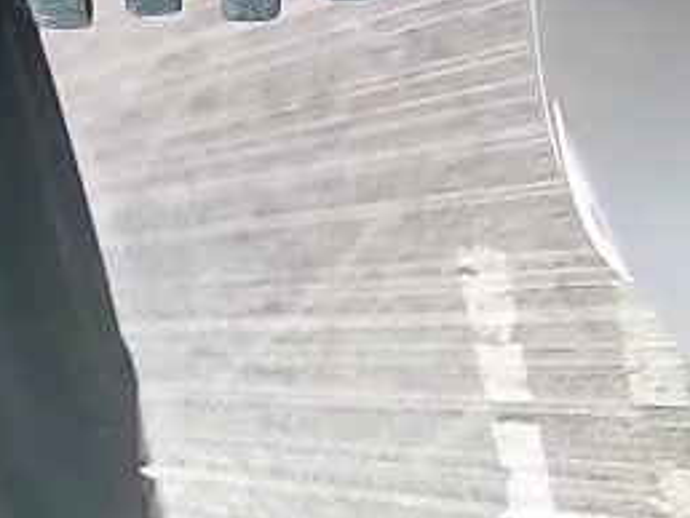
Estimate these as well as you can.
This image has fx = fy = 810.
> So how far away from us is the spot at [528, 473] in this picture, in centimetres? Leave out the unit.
84.1
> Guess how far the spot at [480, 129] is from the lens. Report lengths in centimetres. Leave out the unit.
72.5
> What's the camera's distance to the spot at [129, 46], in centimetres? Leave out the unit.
84.9
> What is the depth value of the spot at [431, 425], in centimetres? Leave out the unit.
87.0
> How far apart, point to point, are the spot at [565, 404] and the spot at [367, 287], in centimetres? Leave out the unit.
20.3
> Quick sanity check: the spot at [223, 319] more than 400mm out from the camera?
Yes.
